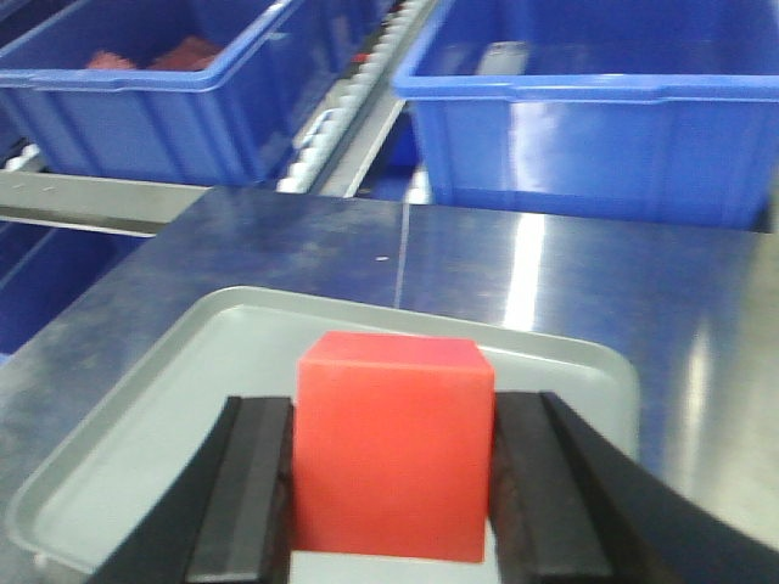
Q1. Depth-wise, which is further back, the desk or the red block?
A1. That's the desk.

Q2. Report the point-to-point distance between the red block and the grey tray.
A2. Close to 34.8 cm.

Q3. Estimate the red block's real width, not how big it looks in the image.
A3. Looks like 3.5 cm.

